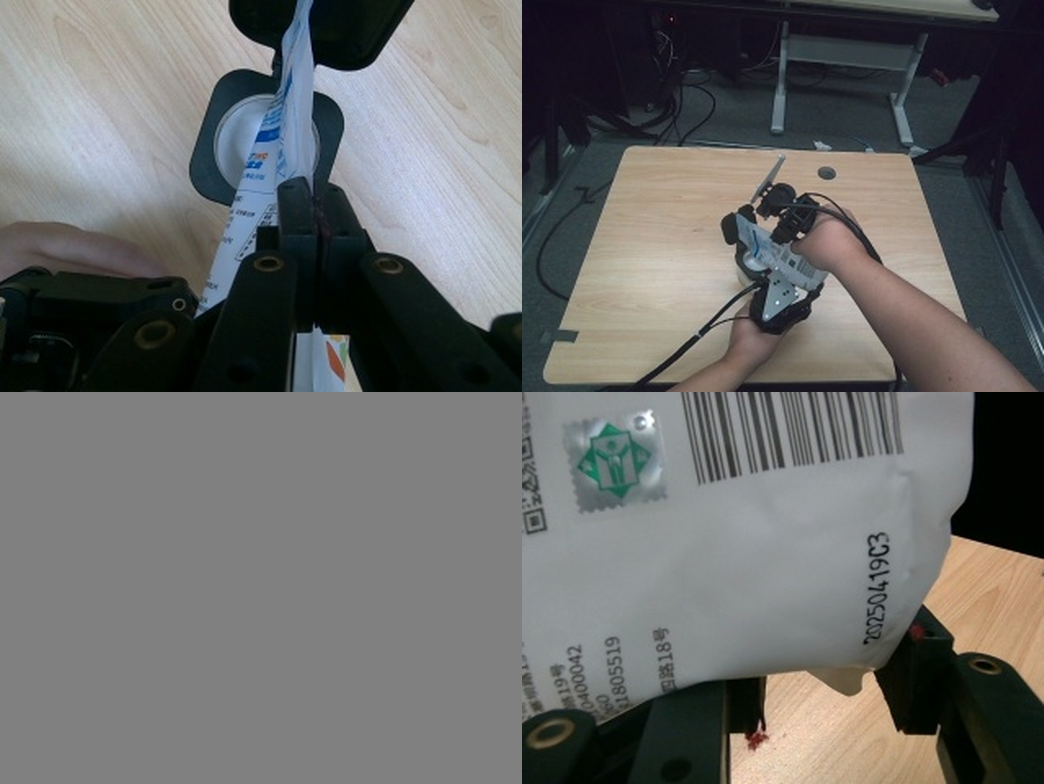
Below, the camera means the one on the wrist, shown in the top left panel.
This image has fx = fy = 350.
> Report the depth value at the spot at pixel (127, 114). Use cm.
In camera coordinates, the spot at pixel (127, 114) has a depth of 26.8 centimetres.
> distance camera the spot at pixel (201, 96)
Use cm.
The range from the camera to the spot at pixel (201, 96) is 26.8 centimetres.
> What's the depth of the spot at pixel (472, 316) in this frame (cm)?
Seen from the camera, the spot at pixel (472, 316) lies at a depth of 27.2 centimetres.
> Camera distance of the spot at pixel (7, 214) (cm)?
The distance from the camera to the spot at pixel (7, 214) is 26.6 centimetres.
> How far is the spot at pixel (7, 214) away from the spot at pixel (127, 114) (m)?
The Euclidean distance from the spot at pixel (7, 214) to the spot at pixel (127, 114) measures 0.116 metres.
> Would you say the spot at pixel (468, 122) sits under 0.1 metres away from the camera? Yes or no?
no
